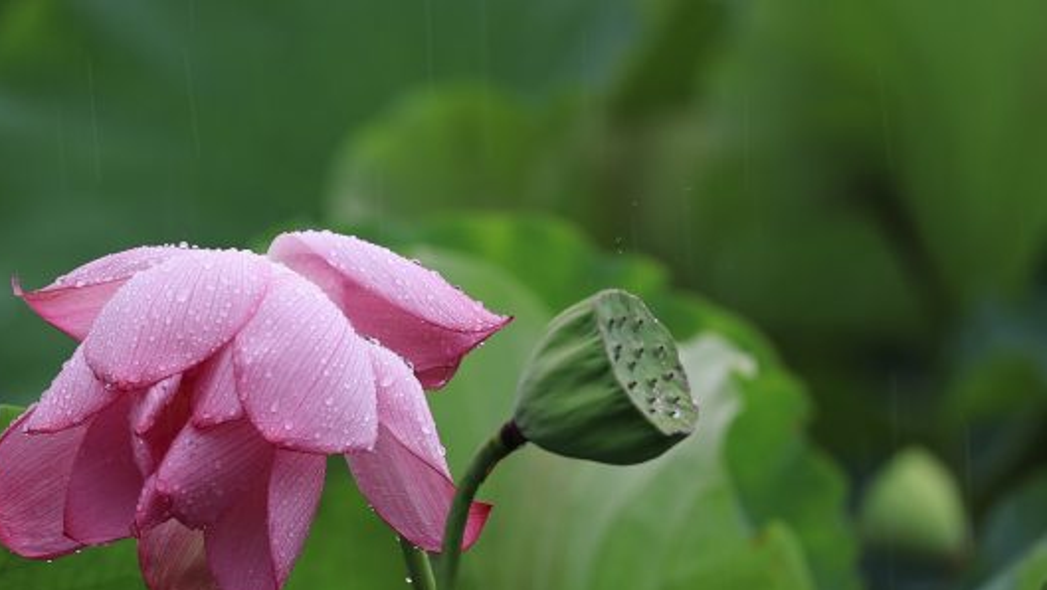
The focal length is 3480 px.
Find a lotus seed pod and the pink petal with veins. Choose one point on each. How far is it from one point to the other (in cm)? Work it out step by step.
Lotus seed pod: pixel (606, 385), depth ≈ 121.5 cm
Pink petal with veins: pixel (392, 299), depth ≈ 123.7 cm
Gap across the image ≈ 8.0 cm
Depth gap = 123.7 - 121.5 = 2.2 cm
Total distance = √(gap across the image² + depth gap²) = √(8.0² + 2.2²) = 8.3 cm
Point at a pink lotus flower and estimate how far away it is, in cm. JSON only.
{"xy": [232, 410], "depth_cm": 117.5}
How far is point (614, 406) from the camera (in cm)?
121.0
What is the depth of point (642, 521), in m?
1.768
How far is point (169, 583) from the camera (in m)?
1.246
